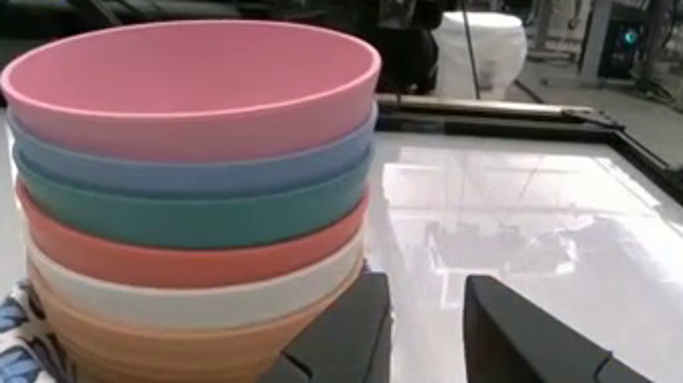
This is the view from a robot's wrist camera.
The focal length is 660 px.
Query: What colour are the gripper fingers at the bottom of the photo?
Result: The gripper fingers are black.
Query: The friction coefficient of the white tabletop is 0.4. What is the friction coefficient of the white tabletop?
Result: 0.4
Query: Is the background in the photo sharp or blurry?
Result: Somewhat blurry
Query: how far forward must the claw go to be level with the pink bowl @ (191, 88)
Roughly is fine.
Result: The axial distance from the jaws to the pink bowl @ (191, 88) is 24 centimeters.
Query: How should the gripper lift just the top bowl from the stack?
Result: Pinch its rim and lift straight up
